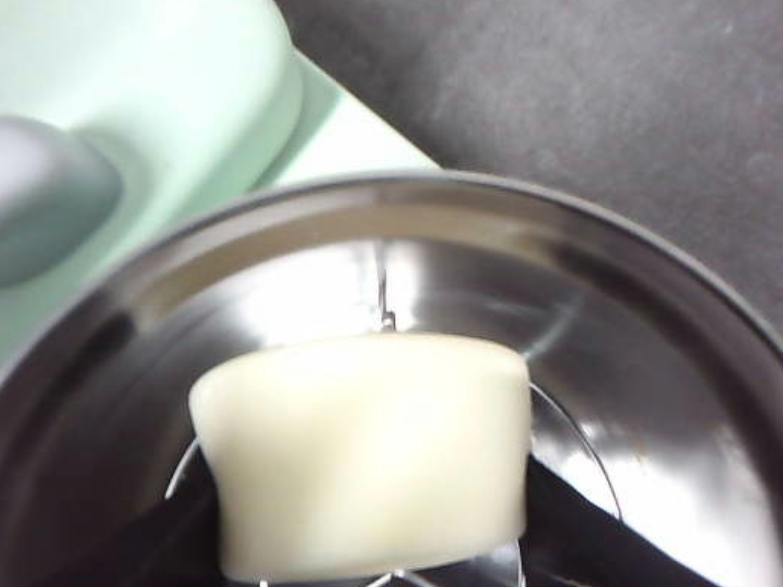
(1) width of the smooth bun at pixel (364, 455)? Give it in millimeters.
Solution: It's about 35 millimeters across.
(2) What's the end-to-end length of the smooth bun at pixel (364, 455)? Give it in millimeters.
Solution: Maybe 51 millimeters.
